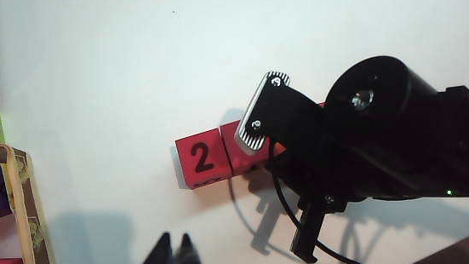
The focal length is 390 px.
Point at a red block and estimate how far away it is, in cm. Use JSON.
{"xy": [202, 152], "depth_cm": 42.1}
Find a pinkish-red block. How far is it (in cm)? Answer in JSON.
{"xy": [242, 161], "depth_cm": 41.3}
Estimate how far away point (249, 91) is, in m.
0.495
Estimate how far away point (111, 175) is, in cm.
46.9
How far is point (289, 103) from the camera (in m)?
0.327
